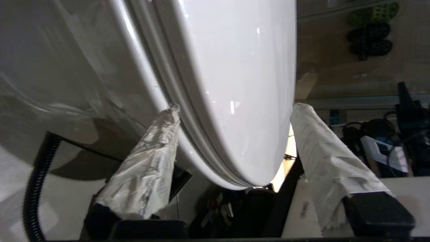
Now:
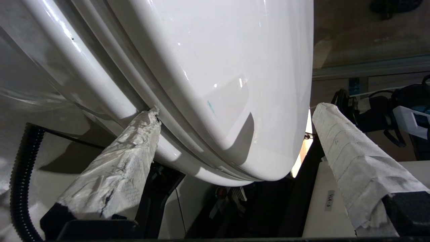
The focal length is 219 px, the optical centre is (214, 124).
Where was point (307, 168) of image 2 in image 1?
[288, 185]
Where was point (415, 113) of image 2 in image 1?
[377, 142]
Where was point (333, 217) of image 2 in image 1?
[305, 223]
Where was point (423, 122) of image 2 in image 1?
[384, 150]
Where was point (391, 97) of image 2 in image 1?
[360, 128]
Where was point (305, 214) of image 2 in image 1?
[284, 221]
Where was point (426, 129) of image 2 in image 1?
[386, 156]
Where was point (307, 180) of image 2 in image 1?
[287, 195]
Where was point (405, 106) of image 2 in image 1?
[370, 136]
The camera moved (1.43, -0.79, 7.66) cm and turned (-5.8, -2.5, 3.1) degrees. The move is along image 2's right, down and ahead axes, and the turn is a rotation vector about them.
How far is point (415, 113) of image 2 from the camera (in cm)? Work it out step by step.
In image 1: (377, 142)
Lens distortion: too large to triangulate
Estimated depth ≈ 46.6 cm
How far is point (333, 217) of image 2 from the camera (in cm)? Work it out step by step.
In image 1: (305, 223)
Lens distortion: small
Corrected for the turn = (305, 223) rotated by (5.8, 2.5, -3.1) degrees = (317, 194)
Disparity in y = 194 − 217 = -23 px
Pixels from centre = 194 − 124 = 70 px
Depth = (focal length × move down − pixels from centre × move ahead) / disparity = (219 × (-0.79) − 70 × 7.66) / (-23) = (-173.01 − 536.2) / (-23) = -709.21 / (-23) = 30.8 cm
